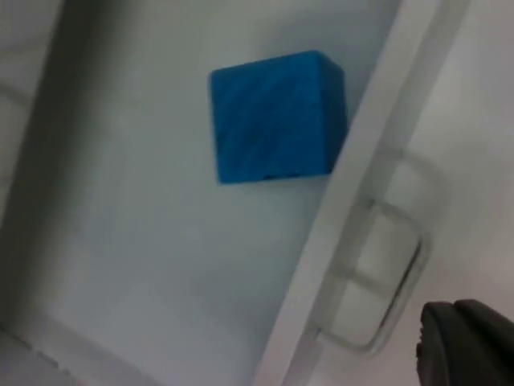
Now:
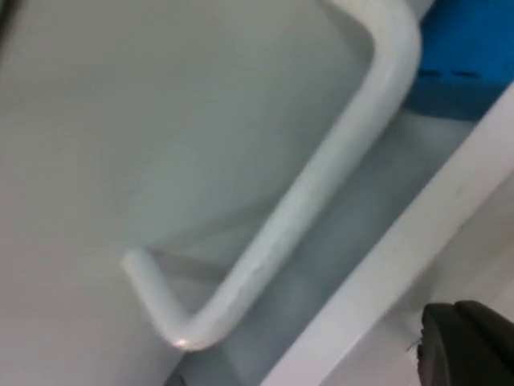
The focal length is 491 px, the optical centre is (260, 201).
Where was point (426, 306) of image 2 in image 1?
on the gripper
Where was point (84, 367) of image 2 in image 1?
out of view
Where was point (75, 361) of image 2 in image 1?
out of view
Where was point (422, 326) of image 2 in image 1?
on the gripper
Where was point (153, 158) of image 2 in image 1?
out of view
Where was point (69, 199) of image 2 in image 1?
out of view
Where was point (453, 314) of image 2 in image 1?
on the gripper
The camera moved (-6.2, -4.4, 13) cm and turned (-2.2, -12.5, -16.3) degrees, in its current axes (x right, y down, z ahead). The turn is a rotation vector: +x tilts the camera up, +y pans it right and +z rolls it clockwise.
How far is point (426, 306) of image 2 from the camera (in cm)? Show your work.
In image 1: it moves with the camera, so can't triangulate
Estimated depth ≈ 11.5 cm
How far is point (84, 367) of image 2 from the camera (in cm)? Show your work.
In image 1: out of view, so can't triangulate
Estimated depth ≈ 12.1 cm
